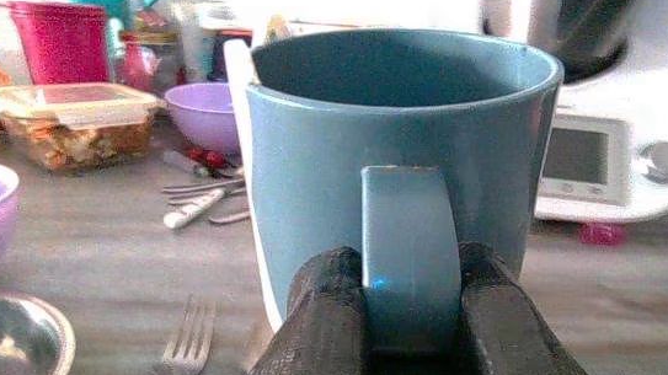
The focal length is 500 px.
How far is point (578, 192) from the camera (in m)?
0.426
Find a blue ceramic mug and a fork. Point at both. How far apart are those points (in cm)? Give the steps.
Blue ceramic mug: pixel (400, 138), depth: about 8.8 cm
Fork: pixel (181, 364), depth: about 24.9 cm
Gap in the image plane: about 12.6 cm
Depth gap = 24.9 - 8.8 = 16.1 cm
Total distance = sqrt(gap in the image plane^2 + depth gap^2) = sqrt(12.6^2 + 16.1^2) = 20.4 cm
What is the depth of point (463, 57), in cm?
15.4
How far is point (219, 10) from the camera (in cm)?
65.1
